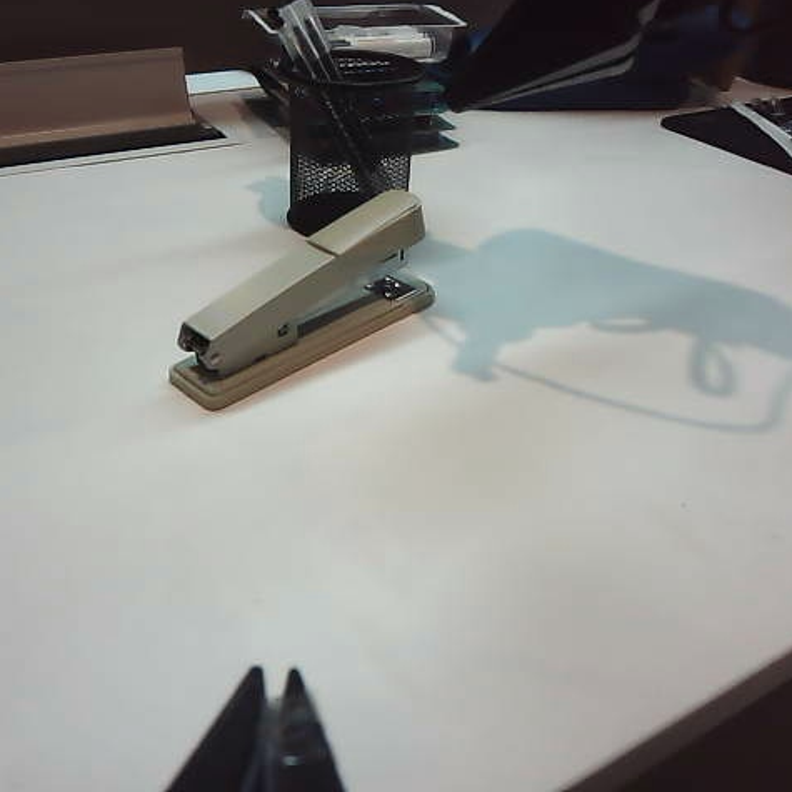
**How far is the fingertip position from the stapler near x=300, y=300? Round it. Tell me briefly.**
11 inches.

